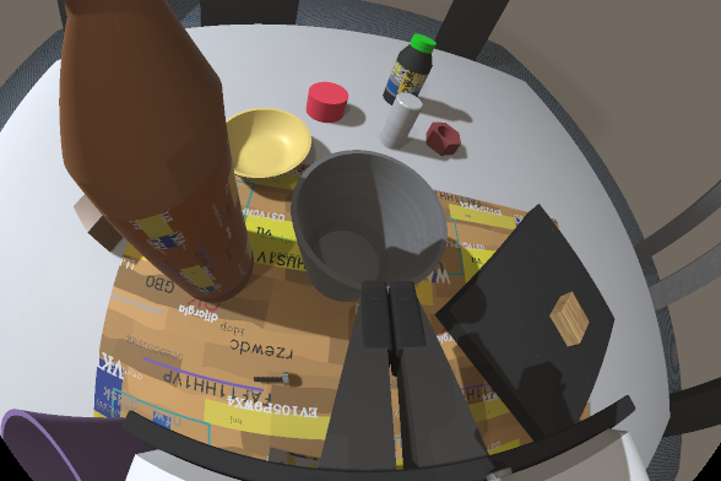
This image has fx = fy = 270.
> In this image, how far are the gripper's fingertips from the surface at (189, 309)?
Roughly 149 mm.
> What's the approach-axis offset to the block at (569, 319) from the fingertips?
Roughly 50 mm.
> How far away does the bowl at (266, 142) sit from the point where this was shot?
Roughly 243 mm.
> in the cam frame, jaws up or down toward the bottle at (146, 112)
Up.
> Could you tell me the side and height adjustment to line the gripper up with the bowl at (266, 142)?
104 mm left / 26 mm up.
> How far is the bolt at (274, 379) laterally from where the fingertips are?
66 mm left.
> Based on this wrist cam shot, is the cylinder at (400, 120) left of where the TCP is now? Write 1 for yes and 0 for no.
0
